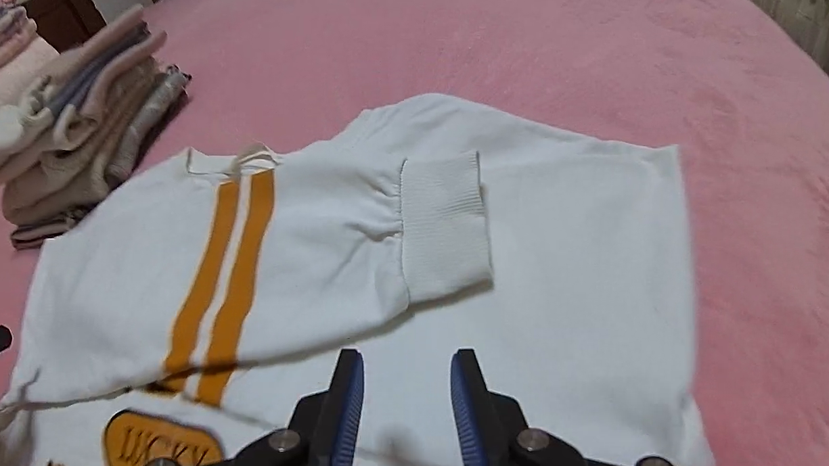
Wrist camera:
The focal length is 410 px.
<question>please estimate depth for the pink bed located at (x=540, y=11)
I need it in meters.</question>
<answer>0.359 m</answer>
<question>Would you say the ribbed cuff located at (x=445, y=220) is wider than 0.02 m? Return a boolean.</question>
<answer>true</answer>
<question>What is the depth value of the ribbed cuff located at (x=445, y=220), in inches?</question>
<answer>8.7 in</answer>
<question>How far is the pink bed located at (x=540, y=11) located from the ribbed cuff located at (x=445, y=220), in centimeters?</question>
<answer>29.5 cm</answer>
